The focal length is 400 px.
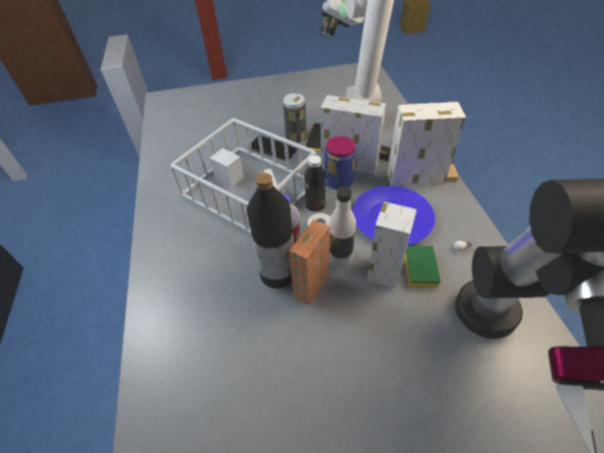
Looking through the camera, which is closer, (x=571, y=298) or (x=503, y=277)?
(x=571, y=298)

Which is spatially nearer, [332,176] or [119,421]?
[119,421]

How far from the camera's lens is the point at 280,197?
77.0 cm

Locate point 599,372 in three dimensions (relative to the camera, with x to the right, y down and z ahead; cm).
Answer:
(38.1, 18.7, 51.1)

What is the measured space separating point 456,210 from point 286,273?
1.675 feet

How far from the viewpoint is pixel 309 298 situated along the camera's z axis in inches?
35.03

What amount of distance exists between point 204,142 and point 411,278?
674 millimetres

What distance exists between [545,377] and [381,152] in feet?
2.36

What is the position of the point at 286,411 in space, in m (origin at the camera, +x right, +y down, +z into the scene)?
(-0.030, 0.354, 0.762)

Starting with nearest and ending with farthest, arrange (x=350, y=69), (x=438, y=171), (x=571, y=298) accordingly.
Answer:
(x=571, y=298)
(x=438, y=171)
(x=350, y=69)

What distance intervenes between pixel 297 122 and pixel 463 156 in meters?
1.53

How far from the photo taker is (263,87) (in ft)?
5.07

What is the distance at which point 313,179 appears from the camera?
3.329 ft

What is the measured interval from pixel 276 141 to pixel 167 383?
80.0 cm

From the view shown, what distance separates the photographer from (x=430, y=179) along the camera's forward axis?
1132mm

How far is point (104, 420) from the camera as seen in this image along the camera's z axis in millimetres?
1491

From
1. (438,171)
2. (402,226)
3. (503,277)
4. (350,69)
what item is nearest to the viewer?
(503,277)

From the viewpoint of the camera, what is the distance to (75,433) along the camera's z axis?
1.46 meters

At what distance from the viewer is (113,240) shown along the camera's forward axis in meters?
2.07

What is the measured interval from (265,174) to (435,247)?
19.86 inches

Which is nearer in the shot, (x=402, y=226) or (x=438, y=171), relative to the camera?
(x=402, y=226)

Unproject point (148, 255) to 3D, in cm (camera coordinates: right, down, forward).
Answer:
(-39.4, 7.4, 102.5)

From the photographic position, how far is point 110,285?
6.190ft
